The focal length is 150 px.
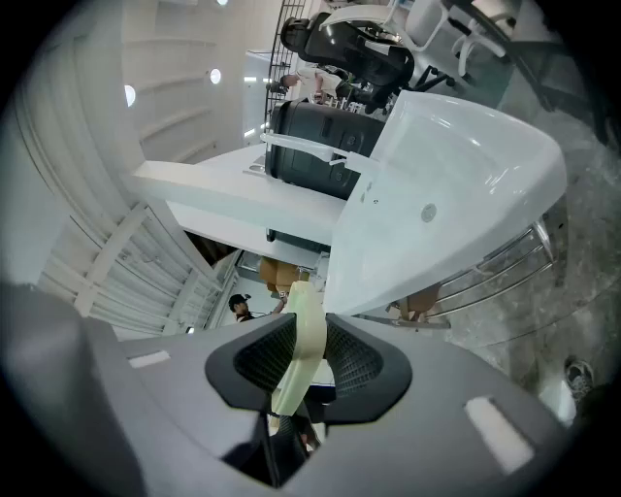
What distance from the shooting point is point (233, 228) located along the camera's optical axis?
1748mm

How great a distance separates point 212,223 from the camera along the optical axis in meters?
1.73

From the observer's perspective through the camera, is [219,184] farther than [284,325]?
Yes

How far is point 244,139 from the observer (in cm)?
408.1

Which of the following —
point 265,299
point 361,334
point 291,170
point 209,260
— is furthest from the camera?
point 265,299

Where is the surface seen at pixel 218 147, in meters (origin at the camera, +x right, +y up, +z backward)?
(-3.277, 3.439, -4.166)

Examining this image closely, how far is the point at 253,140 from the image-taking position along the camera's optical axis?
4.23 meters

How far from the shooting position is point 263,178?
915 millimetres

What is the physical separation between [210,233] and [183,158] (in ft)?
14.09

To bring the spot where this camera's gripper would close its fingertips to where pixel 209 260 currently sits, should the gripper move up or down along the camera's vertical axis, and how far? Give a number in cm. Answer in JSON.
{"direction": "down", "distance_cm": 31.4}

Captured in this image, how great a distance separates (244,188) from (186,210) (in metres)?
1.59

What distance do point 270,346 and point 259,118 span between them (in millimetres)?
5894

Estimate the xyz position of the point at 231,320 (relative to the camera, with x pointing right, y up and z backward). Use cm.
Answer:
(-210.1, -203.6, -334.8)

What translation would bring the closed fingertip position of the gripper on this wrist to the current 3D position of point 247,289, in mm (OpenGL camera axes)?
(-1737, -1219, -3678)

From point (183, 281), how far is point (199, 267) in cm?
47.5

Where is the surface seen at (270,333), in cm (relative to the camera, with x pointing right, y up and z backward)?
(-2.4, -5.2, -7.6)

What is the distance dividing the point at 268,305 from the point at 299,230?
11.175ft

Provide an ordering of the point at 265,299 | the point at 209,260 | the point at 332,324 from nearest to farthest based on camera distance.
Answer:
the point at 332,324 < the point at 209,260 < the point at 265,299

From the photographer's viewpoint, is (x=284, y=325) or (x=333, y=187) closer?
(x=284, y=325)

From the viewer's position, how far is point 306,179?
933 mm

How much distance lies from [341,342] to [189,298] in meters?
3.47

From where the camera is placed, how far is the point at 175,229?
1547 millimetres

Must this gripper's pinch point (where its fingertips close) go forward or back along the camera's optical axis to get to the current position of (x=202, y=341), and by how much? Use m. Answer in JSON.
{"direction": "back", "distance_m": 0.050}

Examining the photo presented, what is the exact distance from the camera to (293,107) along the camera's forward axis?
0.67 meters

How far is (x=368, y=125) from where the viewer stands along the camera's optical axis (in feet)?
2.22

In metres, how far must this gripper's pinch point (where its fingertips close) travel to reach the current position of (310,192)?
0.90
